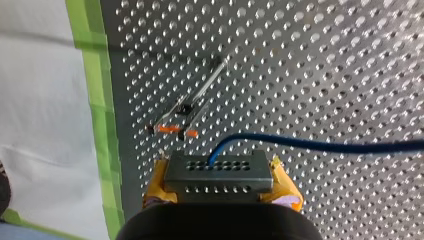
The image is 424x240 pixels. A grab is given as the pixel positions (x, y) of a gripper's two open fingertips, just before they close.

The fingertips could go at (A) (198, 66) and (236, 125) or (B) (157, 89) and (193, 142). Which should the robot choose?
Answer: B

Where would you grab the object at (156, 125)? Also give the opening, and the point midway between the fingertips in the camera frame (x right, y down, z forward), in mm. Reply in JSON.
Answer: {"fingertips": [[170, 91], [187, 138]], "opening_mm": 44, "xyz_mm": [-28, -11, 249]}

